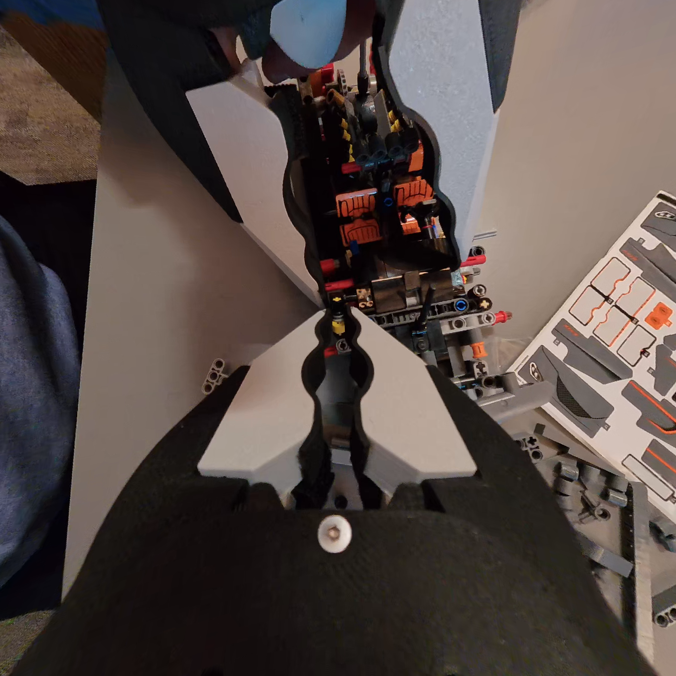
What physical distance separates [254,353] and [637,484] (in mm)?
235

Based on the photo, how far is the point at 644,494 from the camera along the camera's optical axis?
0.158m

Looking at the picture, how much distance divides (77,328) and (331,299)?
0.251 m

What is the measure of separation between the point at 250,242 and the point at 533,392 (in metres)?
0.189

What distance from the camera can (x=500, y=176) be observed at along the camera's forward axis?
0.189m

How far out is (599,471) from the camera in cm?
15.7

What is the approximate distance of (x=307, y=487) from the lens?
16.8 centimetres

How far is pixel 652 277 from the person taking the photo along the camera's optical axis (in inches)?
6.93

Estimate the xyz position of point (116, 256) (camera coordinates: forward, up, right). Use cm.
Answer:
(19.6, 5.6, -15.3)

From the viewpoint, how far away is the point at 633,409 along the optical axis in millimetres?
168

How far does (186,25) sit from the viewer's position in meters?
0.072

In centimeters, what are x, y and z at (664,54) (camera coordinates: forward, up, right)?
(19.3, 19.3, 22.2)

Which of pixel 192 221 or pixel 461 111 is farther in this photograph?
pixel 192 221

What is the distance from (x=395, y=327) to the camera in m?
0.152

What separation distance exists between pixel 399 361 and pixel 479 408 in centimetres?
2.8

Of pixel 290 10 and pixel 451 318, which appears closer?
pixel 290 10

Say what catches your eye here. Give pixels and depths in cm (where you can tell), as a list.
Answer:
- chassis [380,219]: 15.6 cm
- yellow pin [338,325]

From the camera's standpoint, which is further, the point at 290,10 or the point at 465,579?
the point at 290,10
